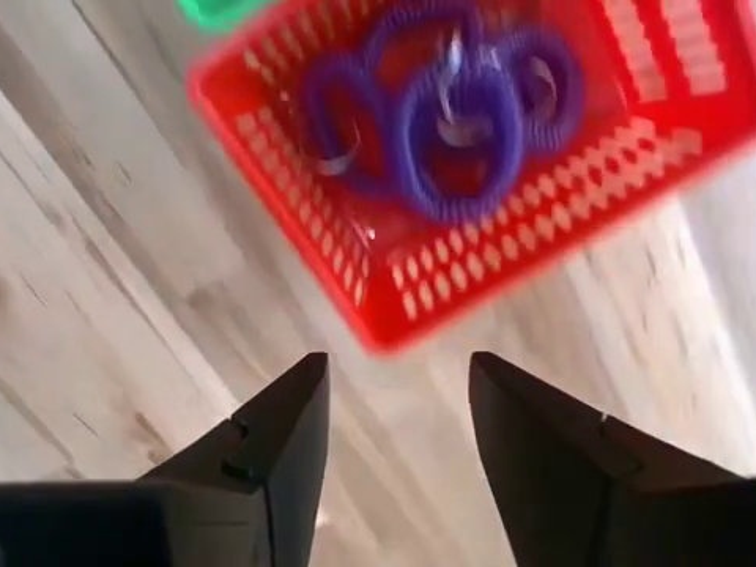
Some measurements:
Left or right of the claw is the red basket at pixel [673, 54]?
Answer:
From what I can see, right.
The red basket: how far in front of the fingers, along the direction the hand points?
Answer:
9.4 centimetres along the approach axis.
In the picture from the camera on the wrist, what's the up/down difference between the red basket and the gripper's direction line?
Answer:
You need 6.9 centimetres up.
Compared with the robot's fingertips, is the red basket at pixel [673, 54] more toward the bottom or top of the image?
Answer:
The red basket at pixel [673, 54] is nearer the top of the image than the robot's fingertips.
